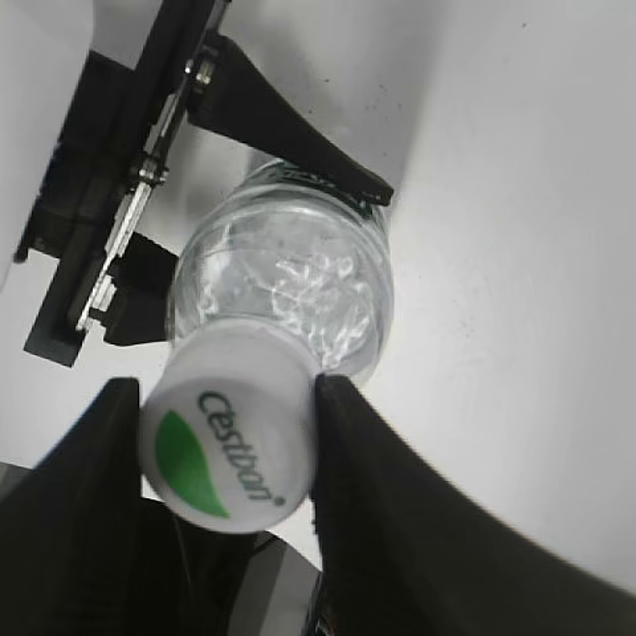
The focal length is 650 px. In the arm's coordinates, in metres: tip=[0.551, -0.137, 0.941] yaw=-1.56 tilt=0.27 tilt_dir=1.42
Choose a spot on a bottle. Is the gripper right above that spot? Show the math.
Bottle: pixel (281, 294)
Where the gripper would land: (230, 429)
Error right in the picture ~ 0.003 m
Error up in the picture ~ 0.014 m
Picture right, in the arm's axes = (cos(yaw), sin(yaw)) = (cos(-1.56), sin(-1.56)) = (0.011, -1.000)
Picture up, in the arm's axes = (-sin(yaw), cos(yaw)) = (1.000, 0.011)
Move = error right * picture right + error up * picture up = 0.003 * (0.011, -1.000) + 0.014 * (1.000, 0.011) = (0.014, -0.003) m
Goal = tip + move = (0.551, -0.137) + (0.014, -0.003) = (0.565, -0.140) m
Length of the move = sqrt(0.014**2 + (-0.003)**2) = 0.014 m
Lined up (within 0.02 m)? 0.014 < 0.02, so yes
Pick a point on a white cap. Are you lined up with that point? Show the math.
White cap: pixel (228, 420)
Where the gripper would land: (230, 429)
Error right in the picture ~ 0.003 m
Error up in the picture ~ 0.012 m
Picture right, in the arm's axes = (cos(yaw), sin(yaw)) = (cos(-1.56), sin(-1.56)) = (0.011, -1.000)
Picture up, in the arm's axes = (-sin(yaw), cos(yaw)) = (1.000, 0.011)
Move = error right * picture right + error up * picture up = 0.003 * (0.011, -1.000) + 0.012 * (1.000, 0.011) = (0.012, -0.003) m
Goal = tip + move = (0.551, -0.137) + (0.012, -0.003) = (0.563, -0.140) m
Length of the move = sqrt(0.012**2 + (-0.003)**2) = 0.012 m
Lined up (within 0.02 m)? 0.012 < 0.02, so yes
